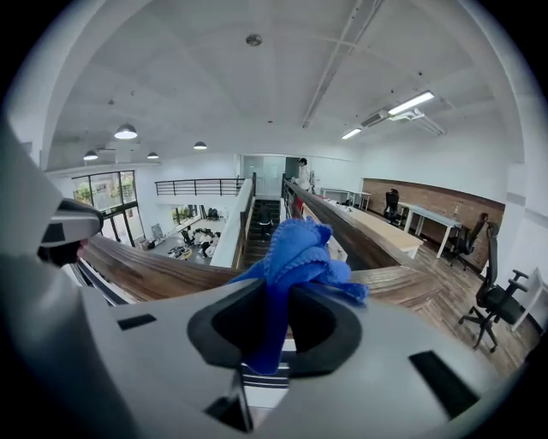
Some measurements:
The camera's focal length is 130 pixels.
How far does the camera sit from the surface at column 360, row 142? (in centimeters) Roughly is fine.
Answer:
About 503 cm.
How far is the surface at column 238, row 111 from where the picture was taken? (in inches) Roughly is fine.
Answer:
About 155 in.
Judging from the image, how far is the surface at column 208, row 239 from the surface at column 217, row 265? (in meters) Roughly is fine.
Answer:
About 3.94 m.
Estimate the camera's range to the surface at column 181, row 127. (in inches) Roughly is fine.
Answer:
About 167 in.
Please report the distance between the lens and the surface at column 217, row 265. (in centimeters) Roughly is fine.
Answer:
About 270 cm.
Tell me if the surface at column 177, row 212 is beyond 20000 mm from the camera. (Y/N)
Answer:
N.
